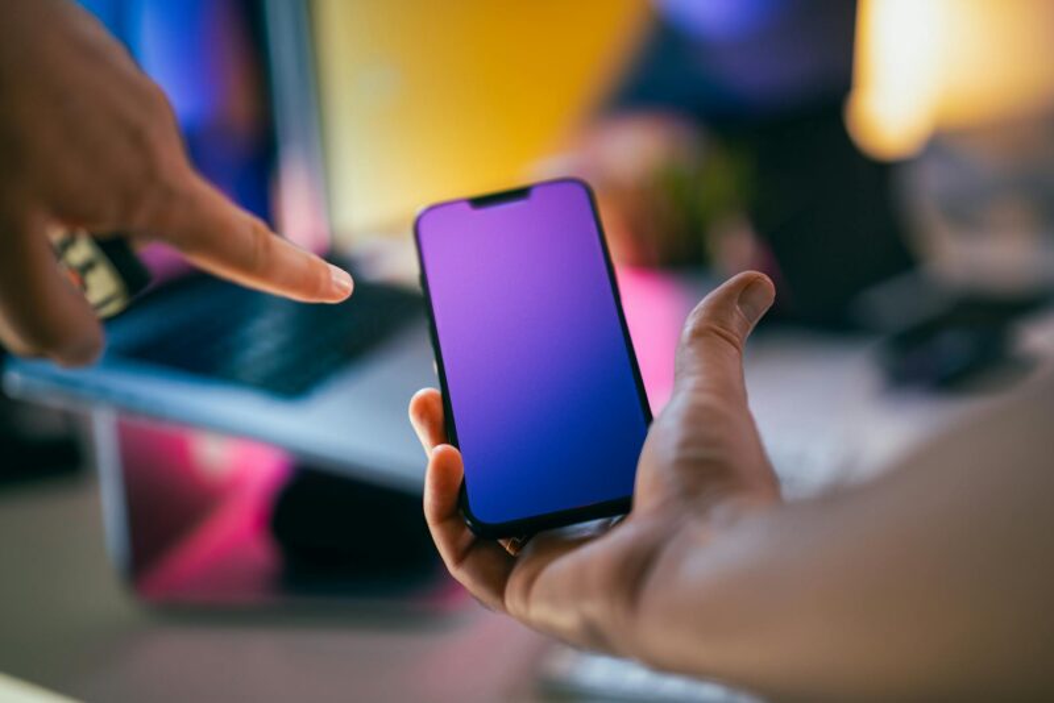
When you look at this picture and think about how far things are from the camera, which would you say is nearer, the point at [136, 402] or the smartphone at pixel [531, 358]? The smartphone at pixel [531, 358].
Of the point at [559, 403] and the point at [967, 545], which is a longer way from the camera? The point at [559, 403].
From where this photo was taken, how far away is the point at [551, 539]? 57.3 cm.
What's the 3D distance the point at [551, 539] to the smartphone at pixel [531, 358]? 7.7 cm.
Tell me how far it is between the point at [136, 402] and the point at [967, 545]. 49.4 cm.
